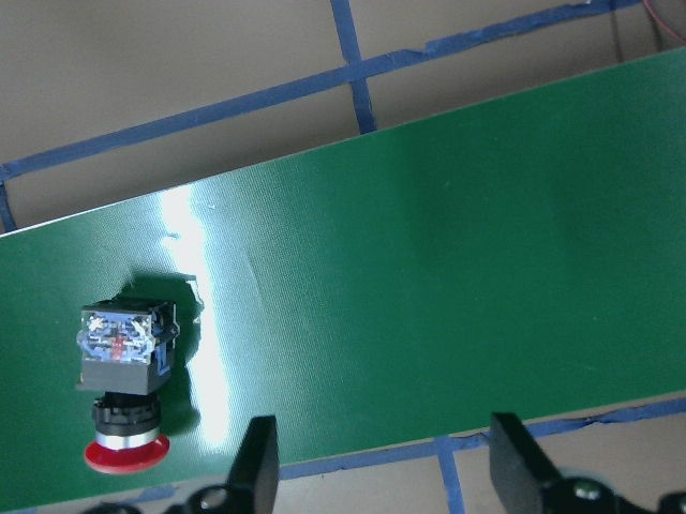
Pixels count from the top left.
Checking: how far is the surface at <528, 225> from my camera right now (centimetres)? Looks like 22 cm.
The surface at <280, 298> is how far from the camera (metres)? About 0.24 m.
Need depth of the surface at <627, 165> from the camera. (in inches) About 9 in.
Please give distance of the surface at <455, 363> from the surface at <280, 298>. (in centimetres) About 9 cm apart.
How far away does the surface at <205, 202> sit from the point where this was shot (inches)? The camera is 9 in from the surface at <205, 202>.
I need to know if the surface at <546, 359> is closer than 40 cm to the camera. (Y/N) Y
